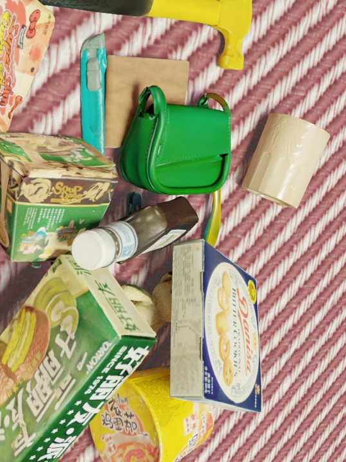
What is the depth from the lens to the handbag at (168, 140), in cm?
67.3
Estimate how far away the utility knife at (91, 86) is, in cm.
63.8
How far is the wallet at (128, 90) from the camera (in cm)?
67.6
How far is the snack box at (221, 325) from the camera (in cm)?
72.6
